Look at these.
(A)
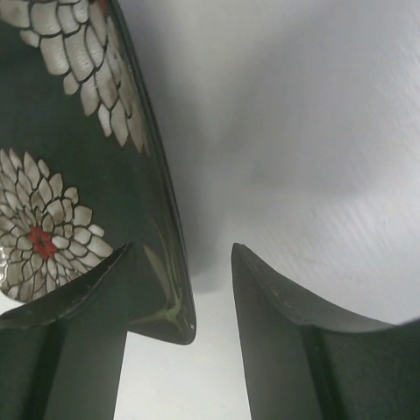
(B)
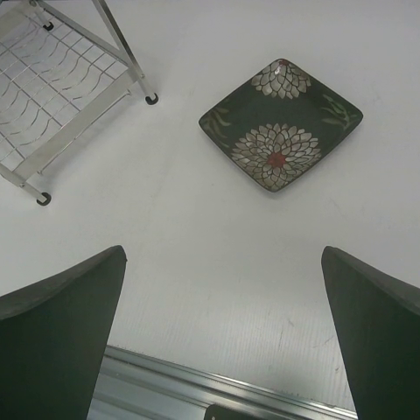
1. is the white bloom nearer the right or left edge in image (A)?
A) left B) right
A)
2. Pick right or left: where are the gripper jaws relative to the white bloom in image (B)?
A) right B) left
B)
